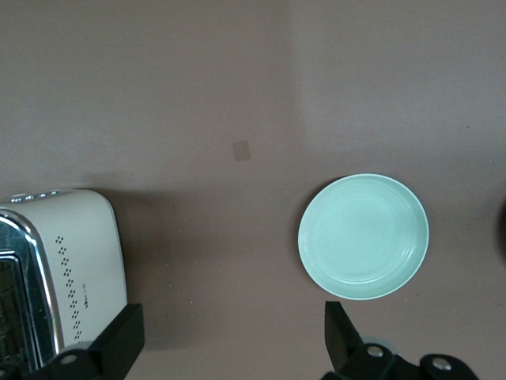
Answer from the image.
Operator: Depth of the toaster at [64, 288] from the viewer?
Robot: 0.347 meters.
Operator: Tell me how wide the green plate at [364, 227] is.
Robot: 0.200 meters.
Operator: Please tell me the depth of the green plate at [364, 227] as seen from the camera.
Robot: 0.481 meters.
